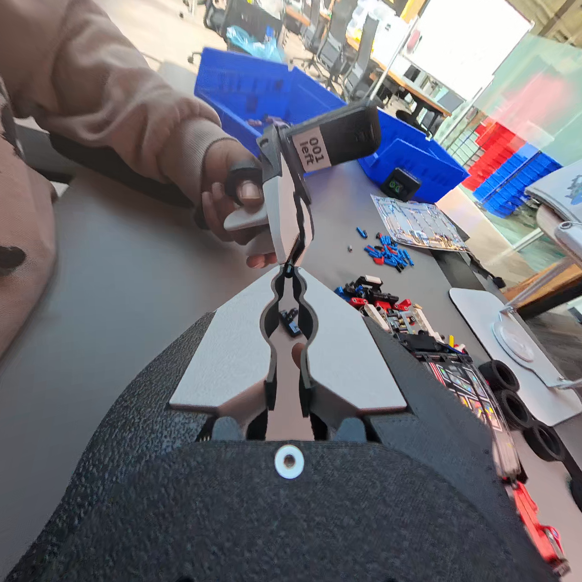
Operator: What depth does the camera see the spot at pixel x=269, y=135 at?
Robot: around 18.6 centimeters
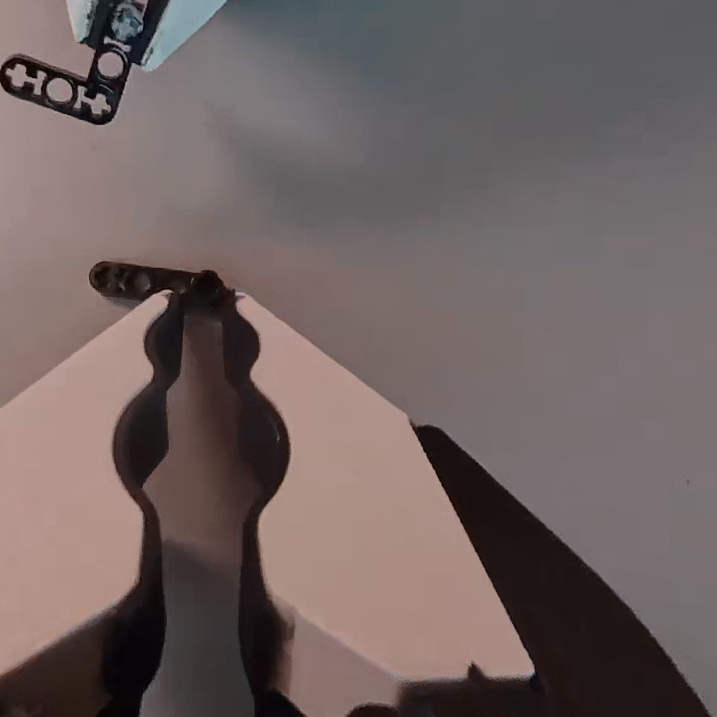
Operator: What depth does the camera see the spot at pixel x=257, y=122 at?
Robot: around 16.1 centimeters
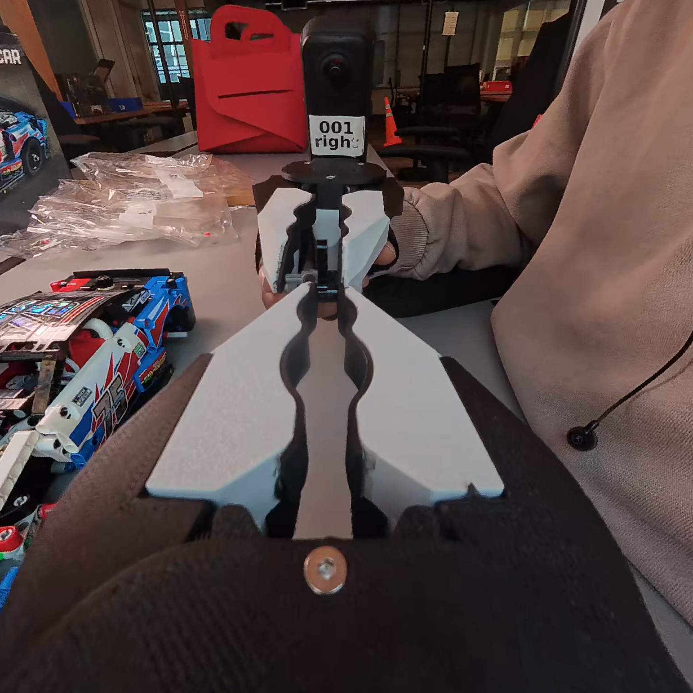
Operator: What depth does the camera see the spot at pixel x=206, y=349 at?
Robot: around 30.9 centimeters
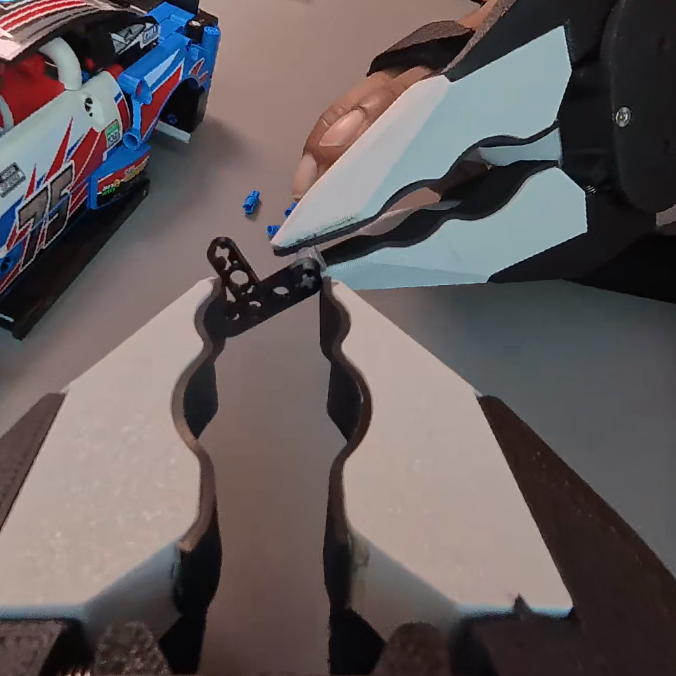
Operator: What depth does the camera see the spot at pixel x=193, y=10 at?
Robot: around 26.1 centimeters
